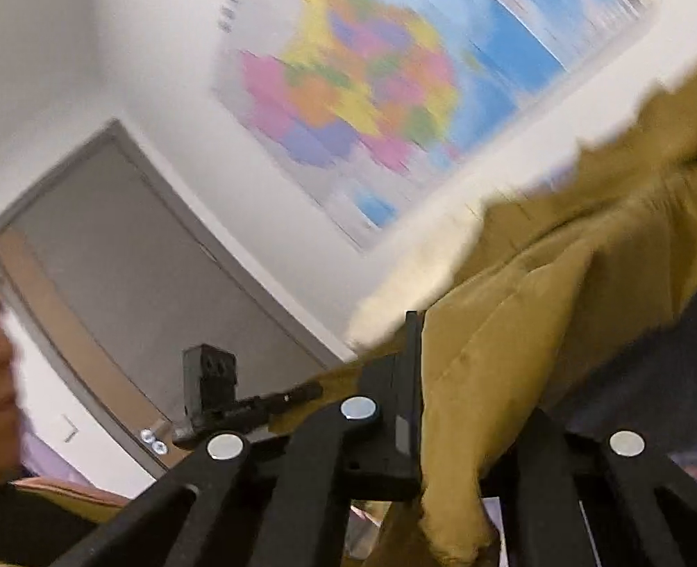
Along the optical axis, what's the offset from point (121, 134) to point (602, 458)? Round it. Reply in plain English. Estimated -65 in.
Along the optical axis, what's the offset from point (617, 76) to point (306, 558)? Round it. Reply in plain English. Estimated -15 in.
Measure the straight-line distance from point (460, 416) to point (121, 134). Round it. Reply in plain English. They're about 82 in apart.
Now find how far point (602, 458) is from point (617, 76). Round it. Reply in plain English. Looks like 23 in.
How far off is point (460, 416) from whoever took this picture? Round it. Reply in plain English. Estimated at 3 in.
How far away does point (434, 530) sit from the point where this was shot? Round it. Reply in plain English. About 3 in from the camera.
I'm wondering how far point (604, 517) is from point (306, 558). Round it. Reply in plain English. Looks like 2 in.
